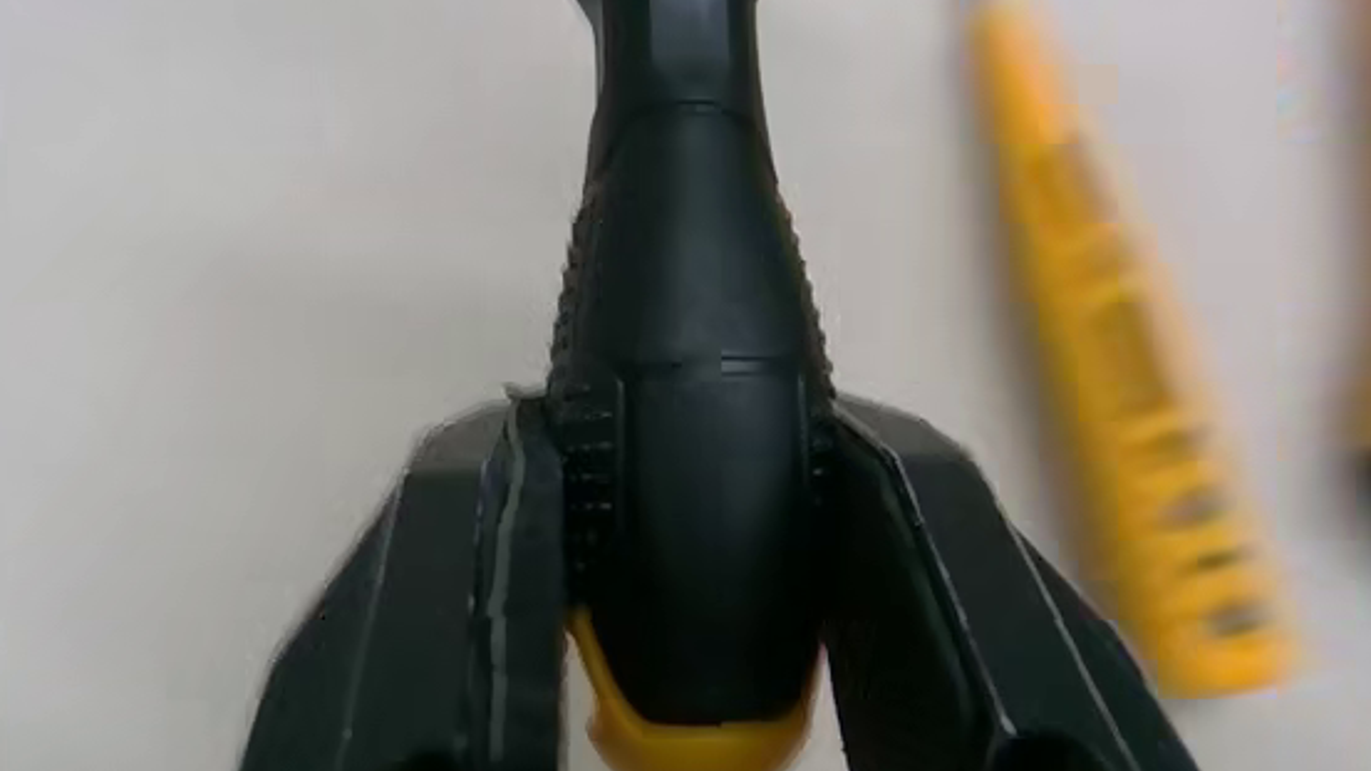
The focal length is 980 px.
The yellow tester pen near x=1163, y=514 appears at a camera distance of 12.8 cm.
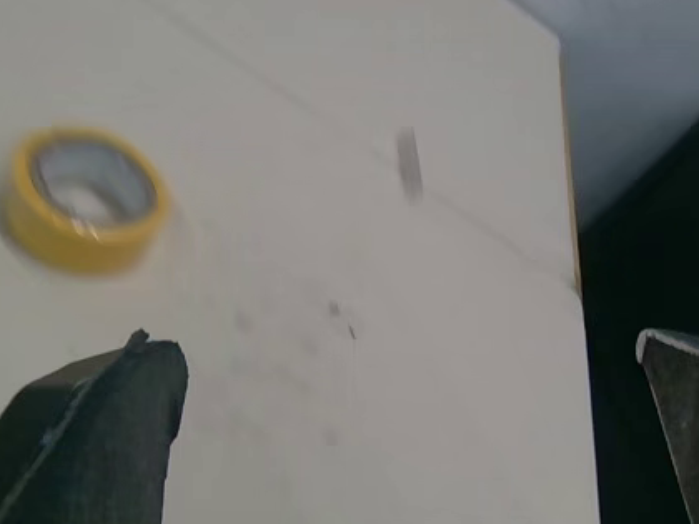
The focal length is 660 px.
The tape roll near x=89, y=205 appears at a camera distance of 21.2 cm.
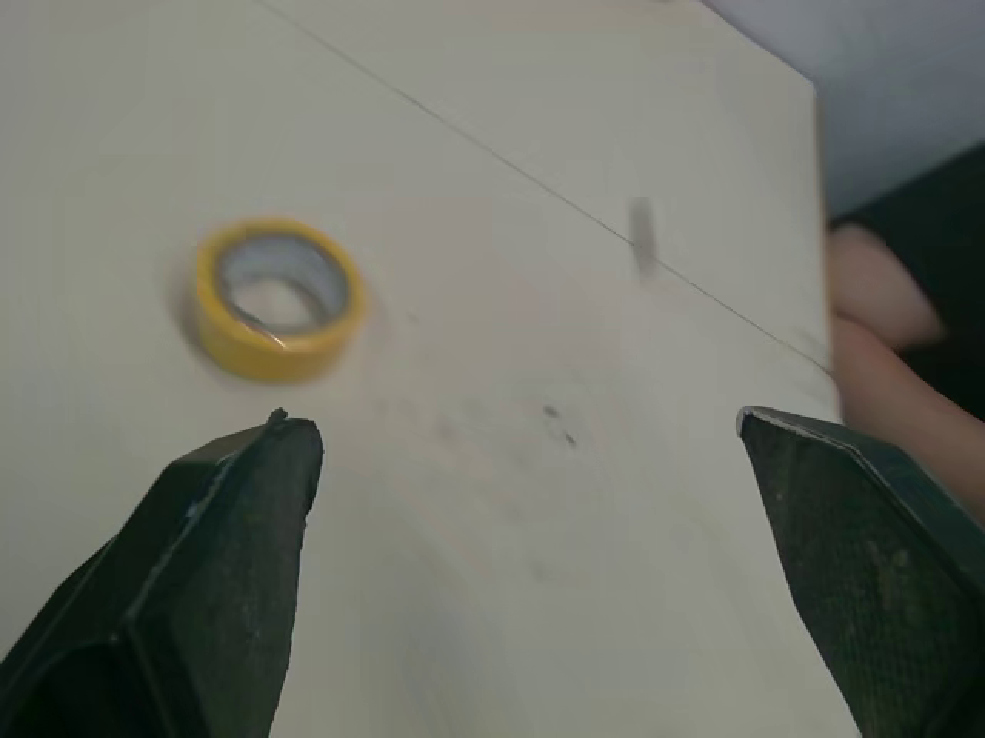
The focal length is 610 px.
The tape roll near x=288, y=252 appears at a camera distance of 18.2 cm.
